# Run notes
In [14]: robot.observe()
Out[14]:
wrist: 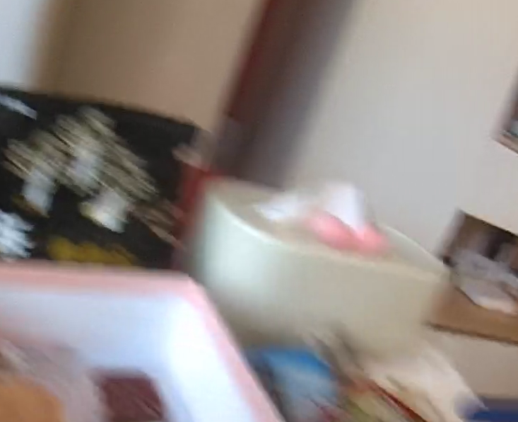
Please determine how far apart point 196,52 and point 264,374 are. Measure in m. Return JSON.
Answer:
{"value_m": 0.576}
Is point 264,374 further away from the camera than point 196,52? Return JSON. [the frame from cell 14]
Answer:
{"value": false}
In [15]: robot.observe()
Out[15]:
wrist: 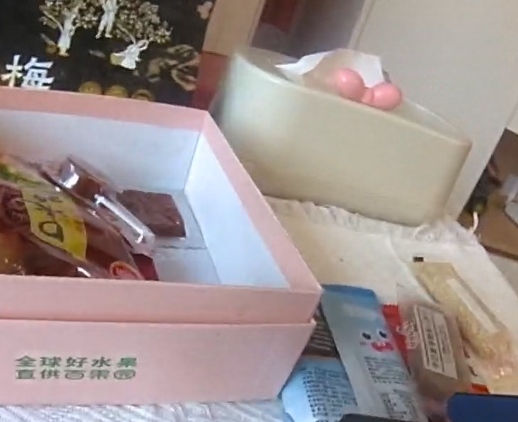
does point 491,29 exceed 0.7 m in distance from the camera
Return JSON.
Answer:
{"value": true}
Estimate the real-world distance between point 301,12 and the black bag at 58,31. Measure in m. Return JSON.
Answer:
{"value_m": 0.953}
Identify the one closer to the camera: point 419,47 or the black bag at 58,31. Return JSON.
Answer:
{"value": "black bag at 58,31"}
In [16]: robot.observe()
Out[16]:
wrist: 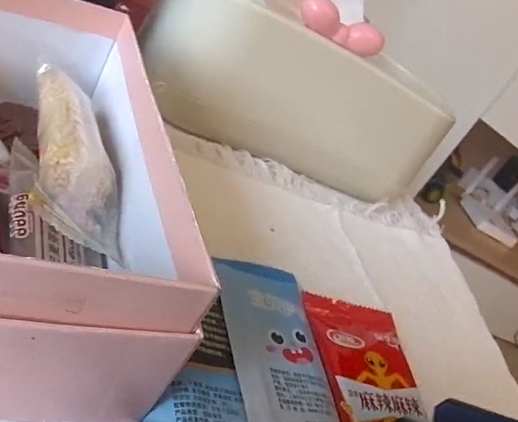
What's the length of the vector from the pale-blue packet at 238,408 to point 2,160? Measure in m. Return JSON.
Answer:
{"value_m": 0.129}
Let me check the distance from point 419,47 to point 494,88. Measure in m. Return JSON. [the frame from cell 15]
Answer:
{"value_m": 0.214}
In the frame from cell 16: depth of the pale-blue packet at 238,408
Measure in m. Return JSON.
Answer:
{"value_m": 0.167}
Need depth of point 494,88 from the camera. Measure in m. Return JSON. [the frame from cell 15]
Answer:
{"value_m": 1.083}
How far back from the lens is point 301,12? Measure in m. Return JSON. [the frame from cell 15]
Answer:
{"value_m": 1.208}
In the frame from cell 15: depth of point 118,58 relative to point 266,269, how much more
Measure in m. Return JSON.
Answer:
{"value_m": 0.116}
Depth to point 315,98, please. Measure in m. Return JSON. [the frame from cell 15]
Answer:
{"value_m": 0.397}
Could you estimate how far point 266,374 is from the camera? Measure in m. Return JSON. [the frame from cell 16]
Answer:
{"value_m": 0.187}
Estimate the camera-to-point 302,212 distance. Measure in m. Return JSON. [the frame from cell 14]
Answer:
{"value_m": 0.417}
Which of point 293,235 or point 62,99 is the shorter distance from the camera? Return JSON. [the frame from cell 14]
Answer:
{"value": "point 62,99"}
